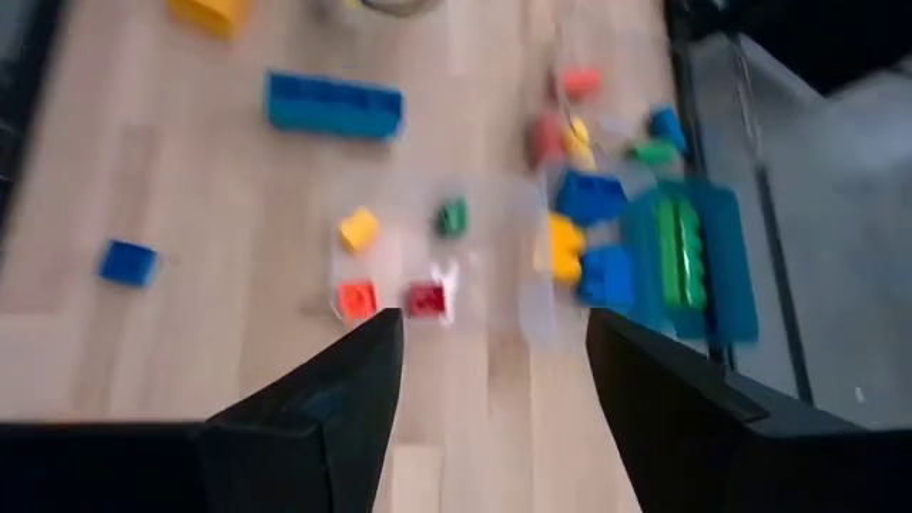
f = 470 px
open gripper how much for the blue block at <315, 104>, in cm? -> 5.2 cm
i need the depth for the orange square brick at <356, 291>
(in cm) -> 43.0 cm
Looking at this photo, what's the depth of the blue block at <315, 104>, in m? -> 0.430 m
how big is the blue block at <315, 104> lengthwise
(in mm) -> 126 mm
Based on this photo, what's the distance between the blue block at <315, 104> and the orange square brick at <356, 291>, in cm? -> 17.8 cm
